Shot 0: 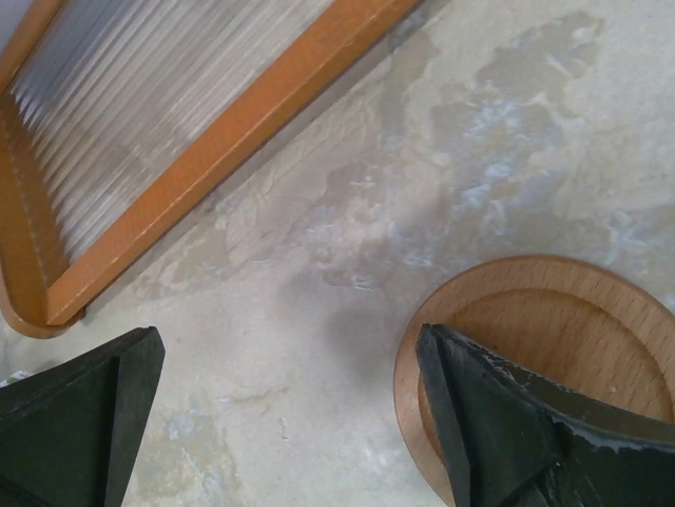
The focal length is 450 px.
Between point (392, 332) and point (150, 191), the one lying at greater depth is point (150, 191).
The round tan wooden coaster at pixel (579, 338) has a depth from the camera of 14 cm.
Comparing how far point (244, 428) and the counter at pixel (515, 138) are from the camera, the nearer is the counter at pixel (515, 138).
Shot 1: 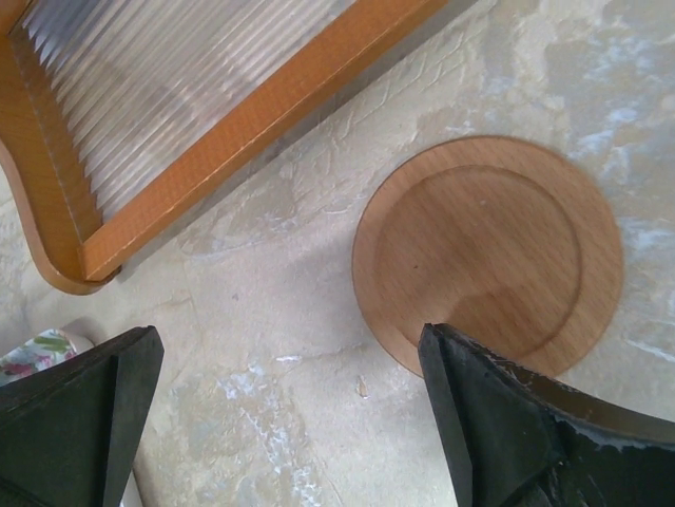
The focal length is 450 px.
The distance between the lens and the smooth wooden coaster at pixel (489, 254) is 16 cm.
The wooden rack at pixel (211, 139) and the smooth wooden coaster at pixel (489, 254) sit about 12 cm from each other.
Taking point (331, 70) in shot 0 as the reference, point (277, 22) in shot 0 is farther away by 4 cm.
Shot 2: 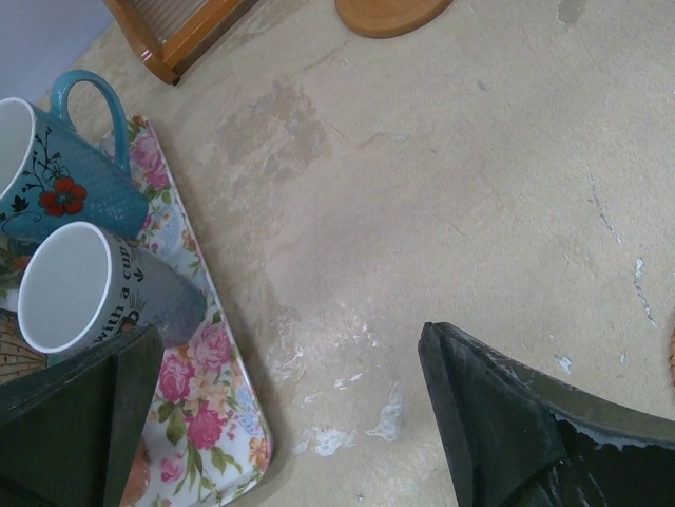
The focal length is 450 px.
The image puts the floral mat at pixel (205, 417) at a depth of 27 cm.
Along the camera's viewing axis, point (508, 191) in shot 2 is 24 cm out.
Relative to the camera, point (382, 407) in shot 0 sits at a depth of 17 cm.
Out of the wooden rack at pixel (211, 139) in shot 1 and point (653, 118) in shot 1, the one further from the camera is the wooden rack at pixel (211, 139) in shot 1.
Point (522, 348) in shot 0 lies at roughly 14 cm from the camera.
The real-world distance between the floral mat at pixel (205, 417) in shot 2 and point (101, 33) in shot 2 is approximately 39 cm.
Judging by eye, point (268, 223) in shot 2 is 30 cm from the camera.
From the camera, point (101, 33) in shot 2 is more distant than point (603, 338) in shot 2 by 24 cm.
